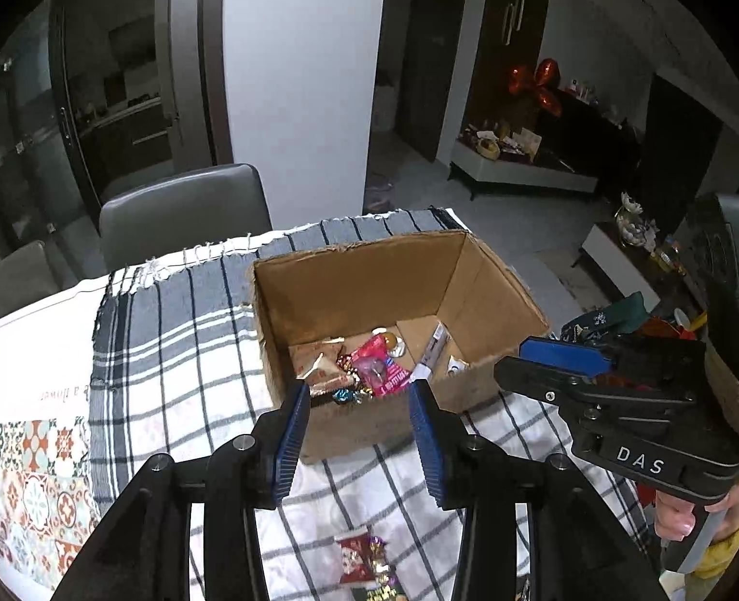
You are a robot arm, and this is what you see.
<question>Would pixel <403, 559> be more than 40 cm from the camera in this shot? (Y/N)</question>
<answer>N</answer>
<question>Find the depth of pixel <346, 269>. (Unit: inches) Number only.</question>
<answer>11.4</answer>
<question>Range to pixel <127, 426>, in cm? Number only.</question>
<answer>25.5</answer>
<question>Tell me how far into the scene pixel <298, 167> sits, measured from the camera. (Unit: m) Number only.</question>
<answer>1.199</answer>
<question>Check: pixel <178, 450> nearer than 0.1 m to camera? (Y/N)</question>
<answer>N</answer>
